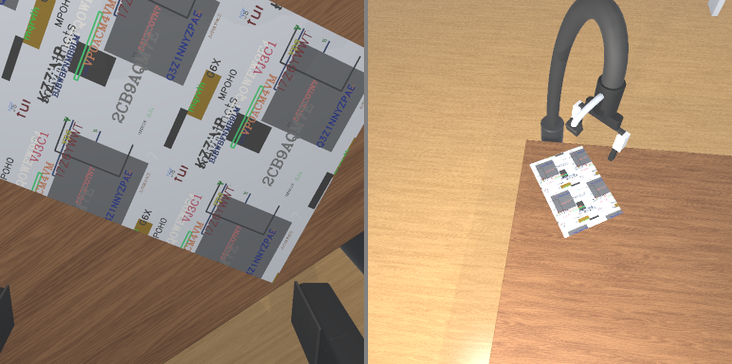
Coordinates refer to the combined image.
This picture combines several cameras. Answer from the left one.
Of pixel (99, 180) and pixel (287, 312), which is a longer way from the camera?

Pixel (287, 312).

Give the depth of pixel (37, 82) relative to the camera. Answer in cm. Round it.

36 cm.

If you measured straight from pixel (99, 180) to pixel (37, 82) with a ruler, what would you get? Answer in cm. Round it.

9 cm.

